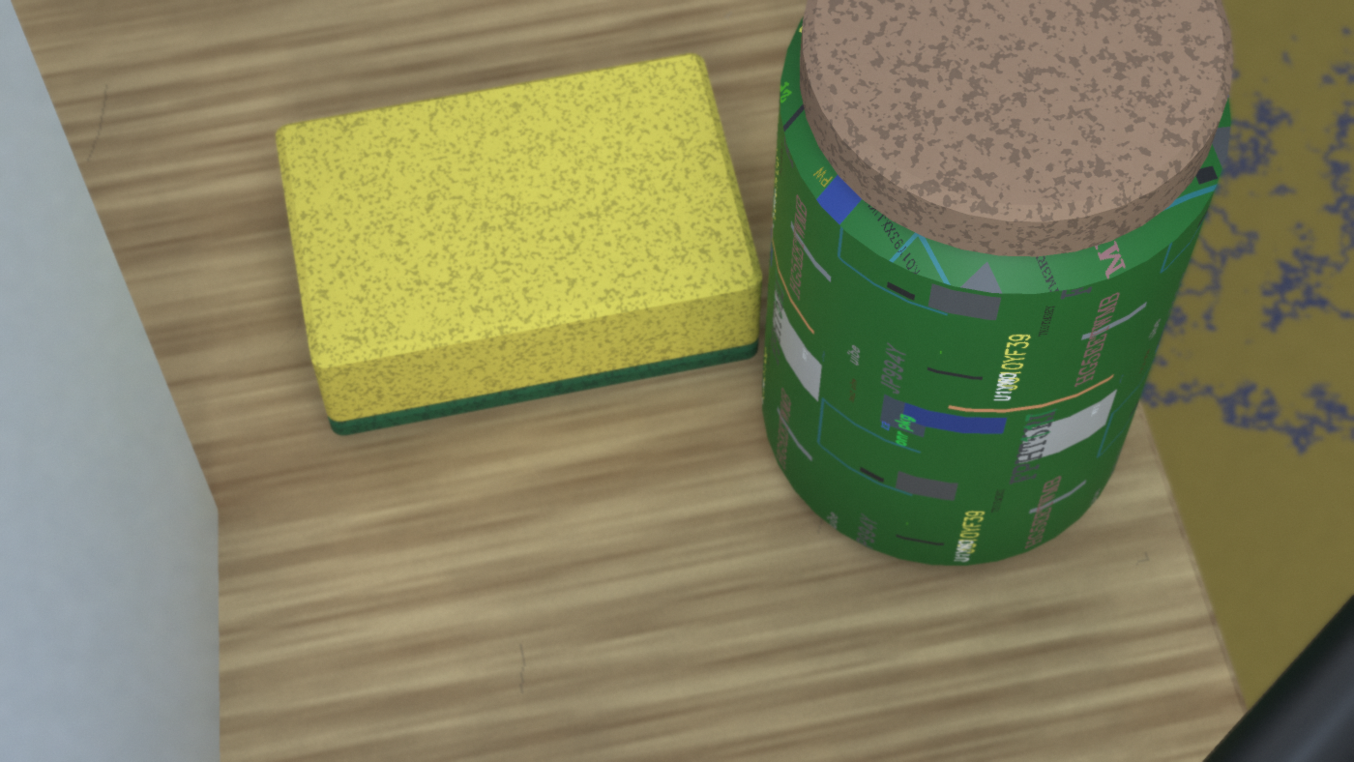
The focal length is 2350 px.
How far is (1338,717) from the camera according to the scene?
0.386 metres

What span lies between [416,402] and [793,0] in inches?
5.80

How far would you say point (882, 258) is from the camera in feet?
1.343

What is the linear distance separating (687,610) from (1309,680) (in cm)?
15.6

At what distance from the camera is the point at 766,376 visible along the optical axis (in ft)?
1.660

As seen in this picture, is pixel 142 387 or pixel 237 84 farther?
pixel 237 84

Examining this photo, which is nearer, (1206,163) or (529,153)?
(1206,163)

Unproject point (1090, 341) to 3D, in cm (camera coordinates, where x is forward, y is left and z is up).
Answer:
(42.6, -7.5, 0.7)

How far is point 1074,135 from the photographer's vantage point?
15.62 inches

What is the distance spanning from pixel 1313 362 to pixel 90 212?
1.091 metres

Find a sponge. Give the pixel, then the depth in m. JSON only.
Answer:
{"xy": [518, 243], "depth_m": 0.512}

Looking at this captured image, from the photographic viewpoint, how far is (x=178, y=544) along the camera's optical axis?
1.527 ft

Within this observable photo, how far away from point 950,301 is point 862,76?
1.66 inches

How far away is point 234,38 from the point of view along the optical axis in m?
0.581

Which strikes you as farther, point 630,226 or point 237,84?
point 237,84

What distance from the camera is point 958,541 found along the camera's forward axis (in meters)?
0.495

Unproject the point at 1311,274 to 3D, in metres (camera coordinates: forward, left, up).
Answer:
(1.417, -0.383, 0.064)

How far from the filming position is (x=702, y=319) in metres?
0.516
